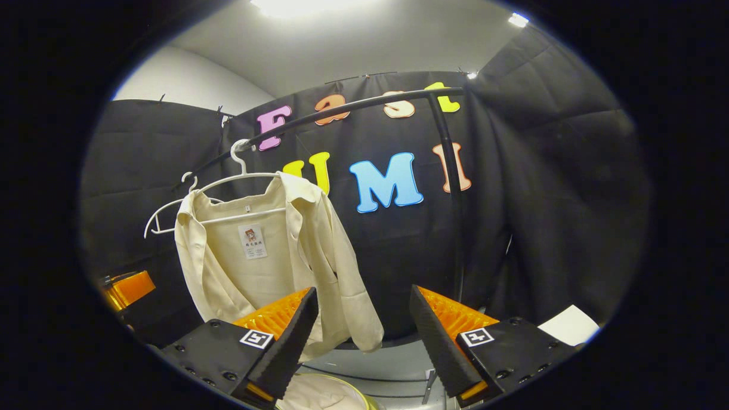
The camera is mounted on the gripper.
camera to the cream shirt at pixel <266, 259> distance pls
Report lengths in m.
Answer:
0.387 m
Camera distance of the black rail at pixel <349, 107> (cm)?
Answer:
29.4 cm
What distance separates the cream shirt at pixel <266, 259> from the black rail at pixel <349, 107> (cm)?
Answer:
40.5 cm
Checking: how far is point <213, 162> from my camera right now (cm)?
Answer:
37.1 cm
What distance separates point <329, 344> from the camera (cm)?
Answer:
47.5 cm
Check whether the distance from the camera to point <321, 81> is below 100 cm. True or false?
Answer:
false
